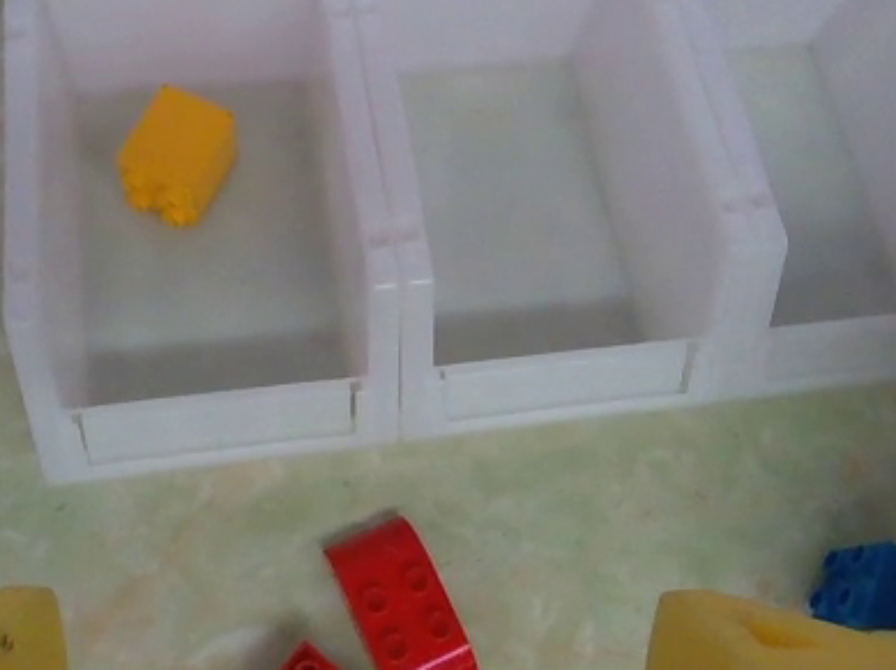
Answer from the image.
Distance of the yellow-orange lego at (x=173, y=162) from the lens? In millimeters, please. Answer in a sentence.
Looking through the camera, the yellow-orange lego at (x=173, y=162) is about 344 mm away.
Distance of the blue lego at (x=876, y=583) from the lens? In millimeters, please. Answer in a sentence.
Looking through the camera, the blue lego at (x=876, y=583) is about 310 mm away.
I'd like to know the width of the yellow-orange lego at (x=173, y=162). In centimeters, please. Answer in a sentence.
Width-wise, the yellow-orange lego at (x=173, y=162) comes in at 3.9 cm.
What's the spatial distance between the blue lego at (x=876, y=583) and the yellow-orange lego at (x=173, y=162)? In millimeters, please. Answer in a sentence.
The distance from the blue lego at (x=876, y=583) to the yellow-orange lego at (x=173, y=162) is 293 mm.
